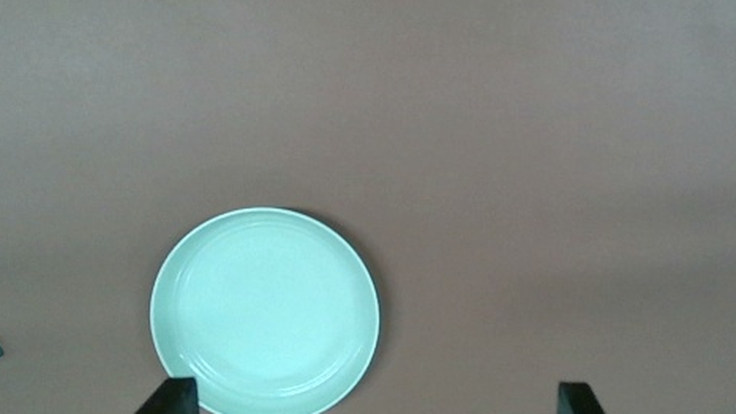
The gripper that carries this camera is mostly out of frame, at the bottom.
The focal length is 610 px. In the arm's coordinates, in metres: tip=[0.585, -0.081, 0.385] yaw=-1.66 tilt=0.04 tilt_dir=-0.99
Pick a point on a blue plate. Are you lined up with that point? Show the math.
Blue plate: at (264, 305)
Spot straight below the gripper: (395, 199)
Offset right in the image ≈ -0.120 m
Offset up in the image ≈ -0.095 m
Image right, in the arm's axes = (cos(yaw), sin(yaw)) = (cos(-1.66), sin(-1.66)) = (-0.089, -0.996)
Image up, in the arm's axes = (-sin(yaw), cos(yaw)) = (0.996, -0.089)
Move = offset right × image right + offset up × image up = -0.120 × (-0.089, -0.996) + (-0.095) × (0.996, -0.089) = (-0.084, 0.128) m
New position = tip + move = (0.585, -0.081) + (-0.084, 0.128) = (0.501, 0.047) m
Distance to move = √((-0.084)² + 0.128²) = 0.153 m
Lined up (within 0.02 m)? 0.153 ≥ 0.02, so no
